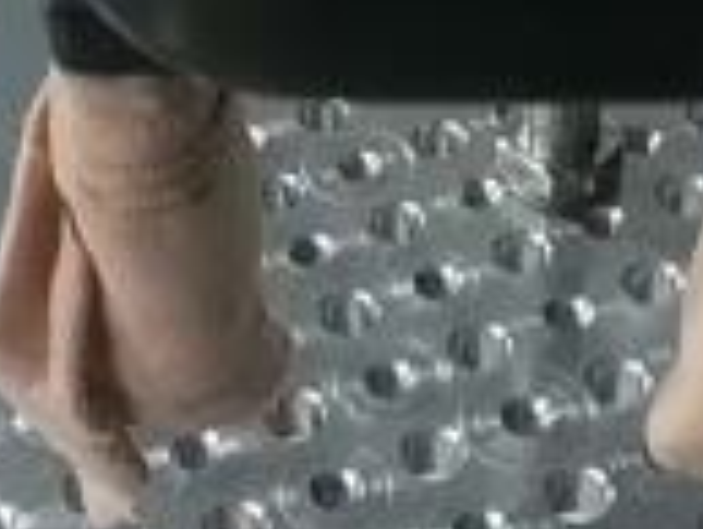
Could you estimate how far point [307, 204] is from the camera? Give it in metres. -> 0.256
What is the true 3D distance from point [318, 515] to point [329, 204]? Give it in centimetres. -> 5.8
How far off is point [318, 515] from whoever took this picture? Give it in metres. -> 0.215
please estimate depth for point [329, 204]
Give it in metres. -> 0.256
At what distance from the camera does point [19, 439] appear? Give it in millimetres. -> 226
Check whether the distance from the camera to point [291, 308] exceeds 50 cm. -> Nope.
